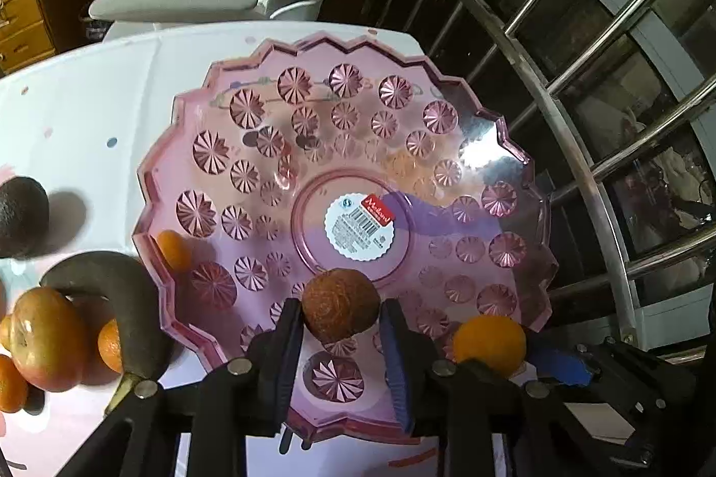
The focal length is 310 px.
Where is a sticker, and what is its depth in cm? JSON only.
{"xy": [359, 224], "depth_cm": 23.3}
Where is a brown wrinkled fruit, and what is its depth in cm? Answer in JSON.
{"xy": [340, 311], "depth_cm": 10.5}
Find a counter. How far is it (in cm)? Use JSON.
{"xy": [84, 99], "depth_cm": 21.5}
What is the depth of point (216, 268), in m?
0.162
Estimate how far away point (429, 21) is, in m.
0.484
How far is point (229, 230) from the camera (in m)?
0.183
